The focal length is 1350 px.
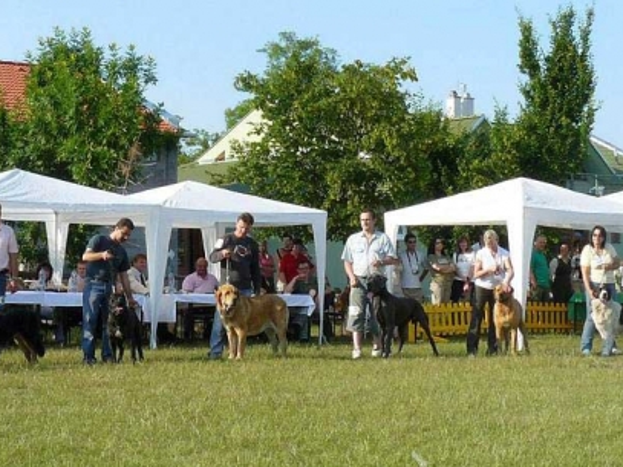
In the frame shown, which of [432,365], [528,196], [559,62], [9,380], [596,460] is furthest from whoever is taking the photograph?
[559,62]

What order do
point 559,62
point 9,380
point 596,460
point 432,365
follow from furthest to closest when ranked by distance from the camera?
1. point 559,62
2. point 432,365
3. point 9,380
4. point 596,460

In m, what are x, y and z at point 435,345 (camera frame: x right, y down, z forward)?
(1.48, 1.34, 16.13)

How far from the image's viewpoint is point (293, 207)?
18502 millimetres

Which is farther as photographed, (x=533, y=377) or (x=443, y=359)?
(x=443, y=359)

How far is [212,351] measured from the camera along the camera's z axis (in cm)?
1418

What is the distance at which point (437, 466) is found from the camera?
6872mm

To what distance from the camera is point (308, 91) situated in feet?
98.5

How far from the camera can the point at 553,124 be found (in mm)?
30128

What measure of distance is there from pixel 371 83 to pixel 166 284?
10.4 m

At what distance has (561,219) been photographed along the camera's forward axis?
1780 centimetres

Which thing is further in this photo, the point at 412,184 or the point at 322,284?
the point at 412,184

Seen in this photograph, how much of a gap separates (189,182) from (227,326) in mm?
5180

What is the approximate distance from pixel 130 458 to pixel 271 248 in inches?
1165

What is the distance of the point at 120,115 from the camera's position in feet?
103

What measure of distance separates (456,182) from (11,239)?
869 inches

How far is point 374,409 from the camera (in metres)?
9.22

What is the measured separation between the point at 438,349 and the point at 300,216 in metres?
2.90

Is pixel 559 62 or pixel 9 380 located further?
pixel 559 62

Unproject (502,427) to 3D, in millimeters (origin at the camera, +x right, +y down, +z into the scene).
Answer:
(1178, 1198, 8332)

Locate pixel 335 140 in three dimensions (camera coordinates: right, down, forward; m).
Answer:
(0.55, -2.10, 30.33)

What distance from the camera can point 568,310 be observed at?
2076 cm

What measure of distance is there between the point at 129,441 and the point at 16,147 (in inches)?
975
